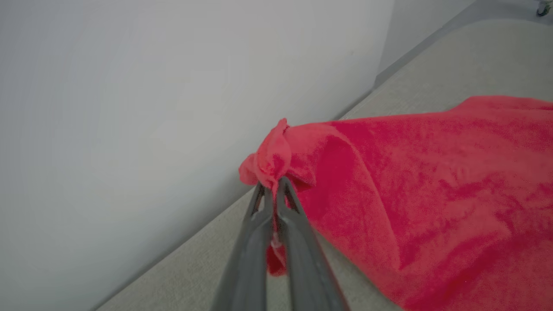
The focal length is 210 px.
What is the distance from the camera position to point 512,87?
0.261m
